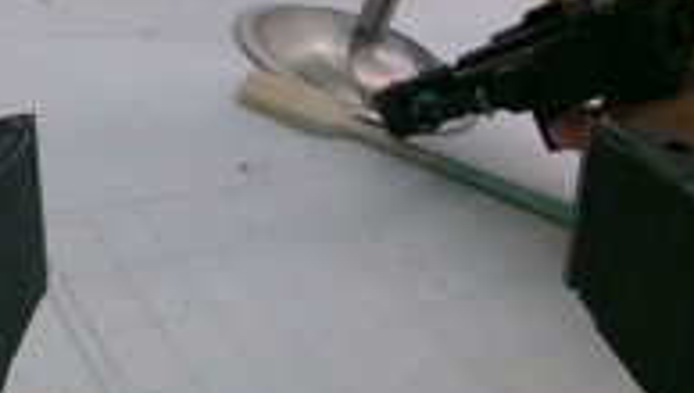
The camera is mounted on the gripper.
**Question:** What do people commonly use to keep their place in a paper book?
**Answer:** A bookmark

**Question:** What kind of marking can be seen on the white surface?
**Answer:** It has faint lines that form a grid.

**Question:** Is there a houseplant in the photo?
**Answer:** No, there is no houseplant in view.

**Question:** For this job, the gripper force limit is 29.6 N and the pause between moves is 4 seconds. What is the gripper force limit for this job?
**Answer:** The gripper force limit is 29.6 N.

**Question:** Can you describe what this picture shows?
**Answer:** A long tool with a pale flat end and a green handle lies beside a shiny metal dish-shaped utensil on a white surface, with a black mechanical device reaching in from the right.

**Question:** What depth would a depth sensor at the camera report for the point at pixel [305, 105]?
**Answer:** around 37.7 centimeters

